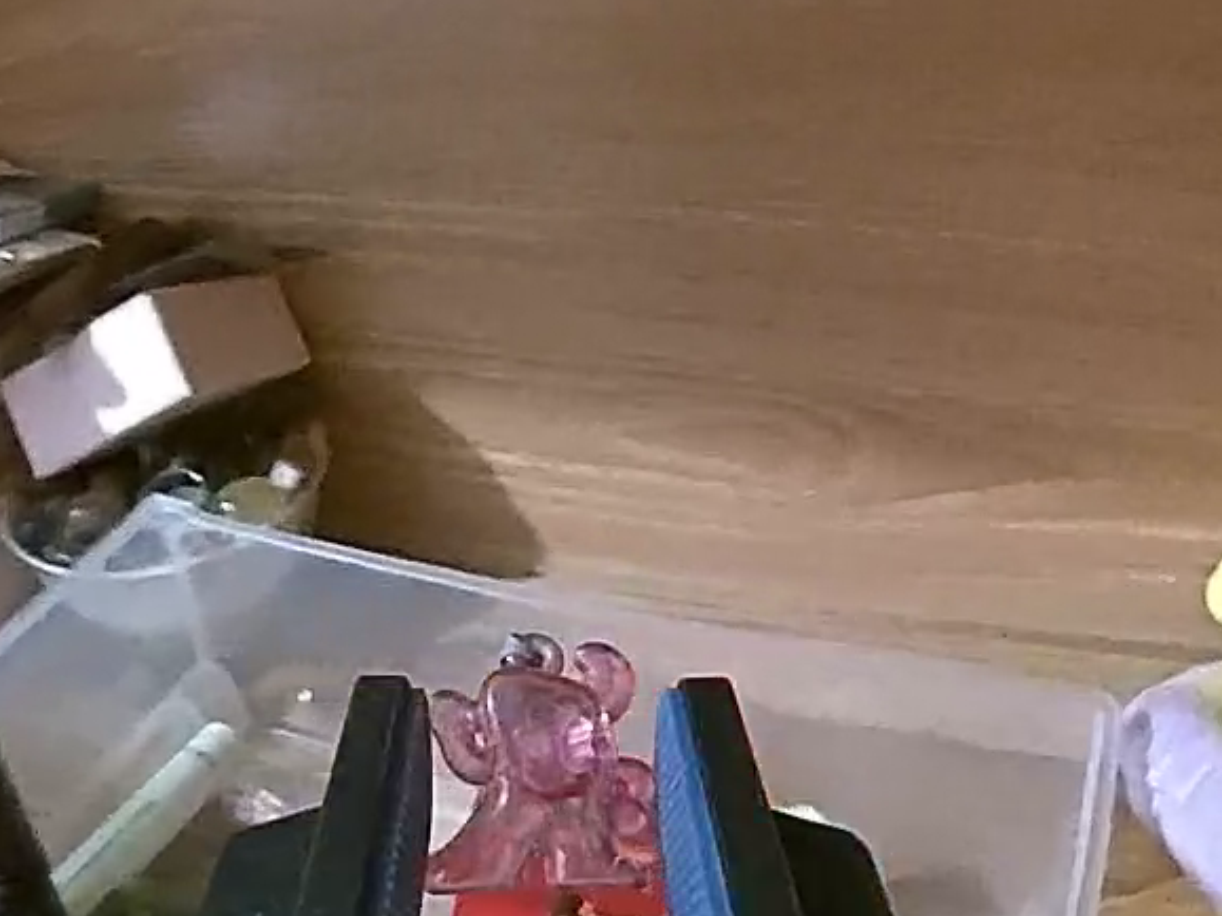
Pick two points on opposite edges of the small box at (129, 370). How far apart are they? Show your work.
Physical size ~ 9.7 cm
Endpoints: (13, 421), (286, 303)
Size in the image = sqrt((286 - 13)**2 + (421 - 303)**2) = 297 px
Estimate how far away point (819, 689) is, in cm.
28.7
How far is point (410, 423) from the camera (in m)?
0.44
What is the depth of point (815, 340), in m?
0.37
